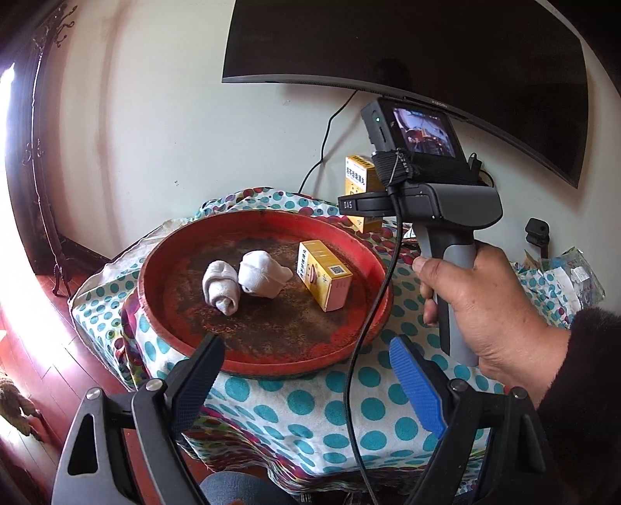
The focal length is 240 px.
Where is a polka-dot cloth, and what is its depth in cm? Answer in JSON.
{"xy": [287, 427], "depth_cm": 18.4}
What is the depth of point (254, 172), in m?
0.622
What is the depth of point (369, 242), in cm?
46.5
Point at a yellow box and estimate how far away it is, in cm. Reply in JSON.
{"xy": [324, 274], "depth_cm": 27.3}
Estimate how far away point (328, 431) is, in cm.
17.5
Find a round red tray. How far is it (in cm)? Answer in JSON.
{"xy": [285, 335], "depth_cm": 25.3}
